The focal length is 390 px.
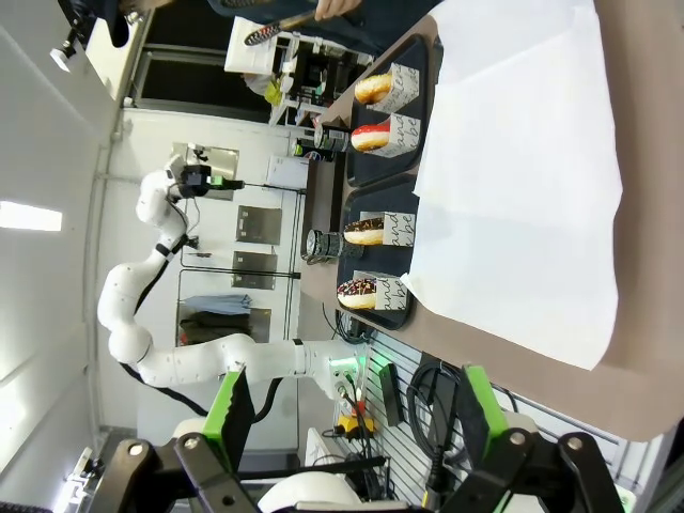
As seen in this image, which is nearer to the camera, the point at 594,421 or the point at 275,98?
the point at 594,421

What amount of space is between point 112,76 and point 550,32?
4630mm

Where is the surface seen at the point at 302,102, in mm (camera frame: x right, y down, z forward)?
(-389, -1582, 3543)

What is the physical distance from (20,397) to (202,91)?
382.9 centimetres

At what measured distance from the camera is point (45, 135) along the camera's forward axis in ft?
7.935

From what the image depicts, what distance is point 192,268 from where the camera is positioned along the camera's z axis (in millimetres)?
4311

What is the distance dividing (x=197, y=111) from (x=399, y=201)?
4.305 metres

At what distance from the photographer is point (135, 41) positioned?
11.832ft

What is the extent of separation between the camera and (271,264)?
4.618 metres

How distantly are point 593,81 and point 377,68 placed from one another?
1.976ft

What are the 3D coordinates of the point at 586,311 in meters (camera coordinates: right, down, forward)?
(0.206, 0.040, 0.281)

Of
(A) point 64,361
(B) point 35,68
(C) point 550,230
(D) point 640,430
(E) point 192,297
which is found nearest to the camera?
(D) point 640,430

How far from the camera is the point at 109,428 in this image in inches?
151.89

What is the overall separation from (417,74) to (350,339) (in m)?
0.780

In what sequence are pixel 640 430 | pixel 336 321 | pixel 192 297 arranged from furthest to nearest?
pixel 192 297
pixel 336 321
pixel 640 430

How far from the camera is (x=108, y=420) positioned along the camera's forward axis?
12.704ft

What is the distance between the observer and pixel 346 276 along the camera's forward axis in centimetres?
87.5

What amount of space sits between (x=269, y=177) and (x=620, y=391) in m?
4.558

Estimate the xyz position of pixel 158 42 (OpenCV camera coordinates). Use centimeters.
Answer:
(-226.6, -273.2, 383.3)

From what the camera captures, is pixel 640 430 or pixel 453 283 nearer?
pixel 640 430

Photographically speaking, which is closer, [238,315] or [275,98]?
[275,98]

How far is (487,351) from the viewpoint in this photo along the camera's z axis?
427 millimetres

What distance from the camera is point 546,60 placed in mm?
333
